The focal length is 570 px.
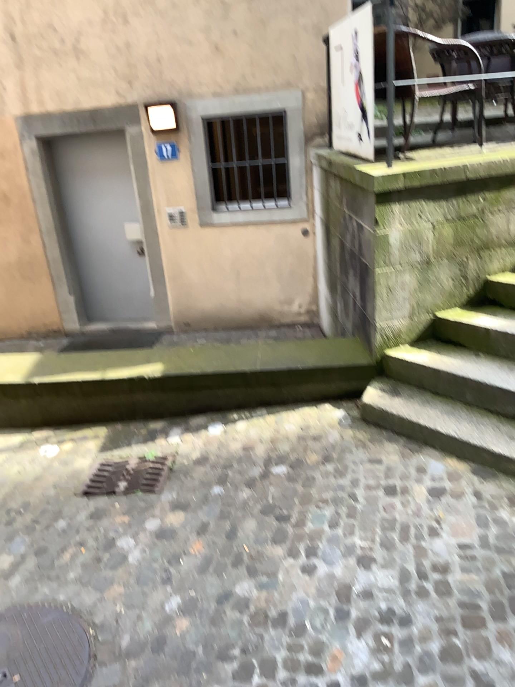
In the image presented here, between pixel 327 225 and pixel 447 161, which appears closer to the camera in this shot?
pixel 447 161

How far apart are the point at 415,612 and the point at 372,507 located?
24.9 inches

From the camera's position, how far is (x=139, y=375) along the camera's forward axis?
389 centimetres

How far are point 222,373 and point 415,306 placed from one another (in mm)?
1348

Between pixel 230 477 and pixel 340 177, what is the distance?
6.70ft

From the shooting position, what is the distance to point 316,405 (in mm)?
3773

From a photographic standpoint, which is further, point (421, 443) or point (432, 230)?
point (432, 230)

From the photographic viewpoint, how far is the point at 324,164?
3.94m

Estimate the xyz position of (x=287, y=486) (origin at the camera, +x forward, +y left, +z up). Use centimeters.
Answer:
(306, -16, -80)

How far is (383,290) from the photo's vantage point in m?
3.62

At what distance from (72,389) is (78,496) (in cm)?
97

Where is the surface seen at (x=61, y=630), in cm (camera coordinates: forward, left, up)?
(235, 80, -121)

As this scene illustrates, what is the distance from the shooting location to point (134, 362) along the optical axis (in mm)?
3945

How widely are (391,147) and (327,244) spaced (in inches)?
30.9

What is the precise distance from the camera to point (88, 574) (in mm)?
2637

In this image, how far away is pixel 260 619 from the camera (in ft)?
7.50

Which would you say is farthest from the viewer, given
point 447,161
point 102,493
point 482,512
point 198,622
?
point 447,161

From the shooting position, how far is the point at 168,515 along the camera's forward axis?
2.97 metres

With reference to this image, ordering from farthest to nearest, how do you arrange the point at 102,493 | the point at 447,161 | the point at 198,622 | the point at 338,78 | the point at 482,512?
the point at 338,78 > the point at 447,161 > the point at 102,493 > the point at 482,512 > the point at 198,622

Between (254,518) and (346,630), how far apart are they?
31.1 inches

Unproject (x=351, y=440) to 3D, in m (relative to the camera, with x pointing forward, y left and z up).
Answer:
(3.36, -0.56, -0.61)

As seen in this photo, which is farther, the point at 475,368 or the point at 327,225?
the point at 327,225

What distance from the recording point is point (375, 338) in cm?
378
